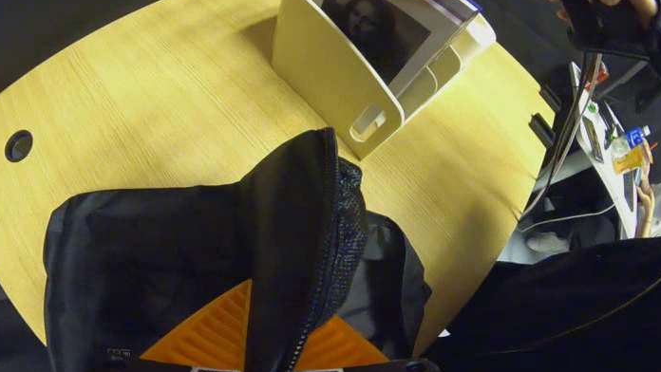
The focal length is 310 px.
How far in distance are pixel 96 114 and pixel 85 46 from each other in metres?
0.170

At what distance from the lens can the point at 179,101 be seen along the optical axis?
0.370m

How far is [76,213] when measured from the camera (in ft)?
0.806

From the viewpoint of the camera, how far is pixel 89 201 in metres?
0.258

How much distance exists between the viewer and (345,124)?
404 mm

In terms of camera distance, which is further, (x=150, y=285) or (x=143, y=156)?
(x=143, y=156)

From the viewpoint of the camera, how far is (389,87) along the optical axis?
13.42 inches

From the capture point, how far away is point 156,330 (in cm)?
24.7

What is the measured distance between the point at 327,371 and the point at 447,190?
1.462 ft

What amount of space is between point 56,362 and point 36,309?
105 millimetres

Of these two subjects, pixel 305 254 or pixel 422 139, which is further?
pixel 422 139

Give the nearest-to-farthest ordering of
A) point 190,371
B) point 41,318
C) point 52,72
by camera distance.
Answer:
1. point 190,371
2. point 41,318
3. point 52,72

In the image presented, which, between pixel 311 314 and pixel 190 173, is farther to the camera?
pixel 190 173

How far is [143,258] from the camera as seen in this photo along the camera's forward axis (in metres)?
0.270

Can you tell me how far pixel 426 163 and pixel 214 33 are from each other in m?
0.422

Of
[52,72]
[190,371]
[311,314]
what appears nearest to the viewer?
[190,371]

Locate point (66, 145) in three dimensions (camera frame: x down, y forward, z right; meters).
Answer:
(-0.060, 0.299, -0.360)

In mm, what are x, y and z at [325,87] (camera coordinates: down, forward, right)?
(-143, 375, -3)

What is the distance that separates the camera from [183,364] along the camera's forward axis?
71 millimetres

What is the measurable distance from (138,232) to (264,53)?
1.169 feet

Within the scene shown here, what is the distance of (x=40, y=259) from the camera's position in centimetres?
25.0

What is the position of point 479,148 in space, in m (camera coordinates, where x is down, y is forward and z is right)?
(-0.074, 0.527, 0.287)

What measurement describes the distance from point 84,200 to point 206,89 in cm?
24.3
